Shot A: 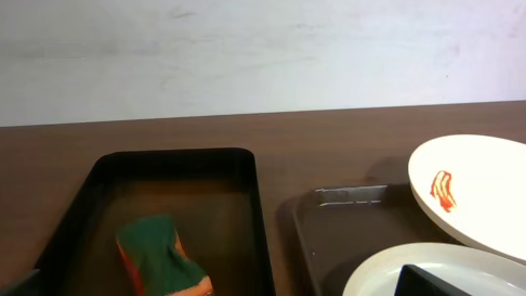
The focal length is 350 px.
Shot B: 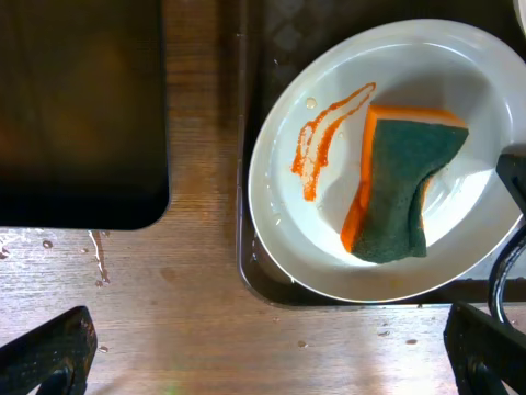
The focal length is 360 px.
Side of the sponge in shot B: right.
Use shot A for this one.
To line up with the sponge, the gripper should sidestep left.
